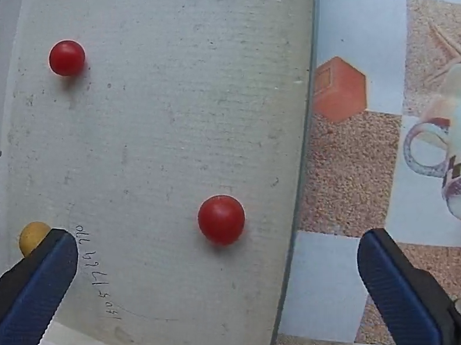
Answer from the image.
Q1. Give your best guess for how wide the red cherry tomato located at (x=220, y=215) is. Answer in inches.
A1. 0.9 inches

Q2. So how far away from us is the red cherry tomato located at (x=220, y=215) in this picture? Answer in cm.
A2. 16.6 centimeters

